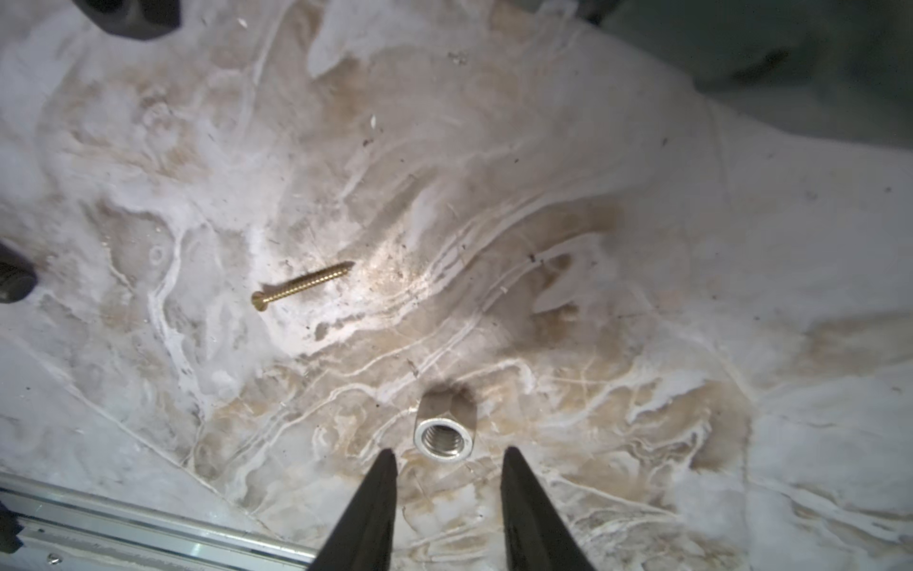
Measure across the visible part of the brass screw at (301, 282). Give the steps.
Real span ≈ 4.0 cm
Endpoints: (252, 304), (349, 261)
Apparent span = √((349 − 252)² + (304 − 261)²) = 106 px
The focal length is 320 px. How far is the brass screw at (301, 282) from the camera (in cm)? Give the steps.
Distance from the camera = focal length × real span / apparent span = 320 × 4.0 / 106 = 12.1 cm
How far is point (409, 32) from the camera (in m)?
0.081
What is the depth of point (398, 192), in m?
0.098
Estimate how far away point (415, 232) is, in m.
0.103
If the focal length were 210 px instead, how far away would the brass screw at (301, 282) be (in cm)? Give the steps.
Distance from the camera = focal length × real span / apparent span = 210 × 4.0 / 106 = 7.9 cm
